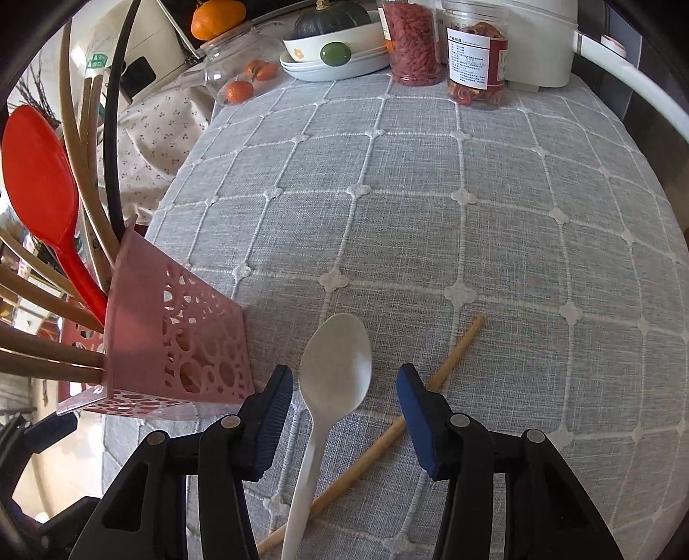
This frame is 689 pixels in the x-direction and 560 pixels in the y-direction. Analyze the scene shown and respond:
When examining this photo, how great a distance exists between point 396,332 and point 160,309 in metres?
0.114

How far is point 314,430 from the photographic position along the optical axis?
11.9cm

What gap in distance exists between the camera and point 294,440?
0.130m

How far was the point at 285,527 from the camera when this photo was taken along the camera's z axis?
0.355 ft

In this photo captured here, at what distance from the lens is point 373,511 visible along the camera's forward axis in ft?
0.348

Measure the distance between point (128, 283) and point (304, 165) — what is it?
6.72 inches

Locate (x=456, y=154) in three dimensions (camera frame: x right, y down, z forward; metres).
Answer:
(0.084, -0.113, 0.166)

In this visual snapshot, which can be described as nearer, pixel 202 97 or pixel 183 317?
pixel 183 317

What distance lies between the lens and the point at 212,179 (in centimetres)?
23.0

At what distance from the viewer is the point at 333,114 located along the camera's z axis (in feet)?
0.713

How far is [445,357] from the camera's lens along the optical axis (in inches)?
4.96

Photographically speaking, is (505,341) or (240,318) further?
(240,318)

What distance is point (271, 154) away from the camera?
216 millimetres

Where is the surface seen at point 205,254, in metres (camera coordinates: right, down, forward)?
(-0.117, -0.040, 0.196)

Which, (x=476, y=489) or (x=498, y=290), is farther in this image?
(x=498, y=290)

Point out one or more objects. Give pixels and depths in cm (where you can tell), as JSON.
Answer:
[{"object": "green squash", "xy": [335, 54]}, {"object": "white spoon", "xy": [331, 387], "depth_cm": 12.1}, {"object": "white pot", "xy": [542, 38]}]

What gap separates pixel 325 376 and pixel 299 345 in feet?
0.108

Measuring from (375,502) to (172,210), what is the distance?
31.5 centimetres
